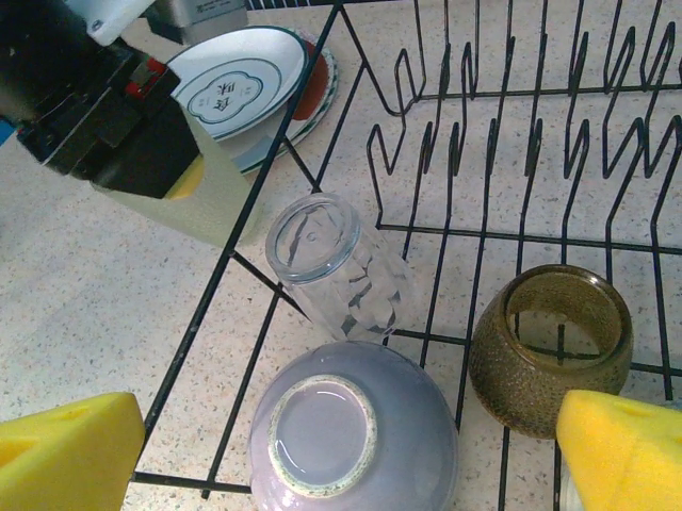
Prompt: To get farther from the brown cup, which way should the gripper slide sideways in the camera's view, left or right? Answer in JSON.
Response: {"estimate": "left"}

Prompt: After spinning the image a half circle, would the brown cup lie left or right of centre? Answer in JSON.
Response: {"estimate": "left"}

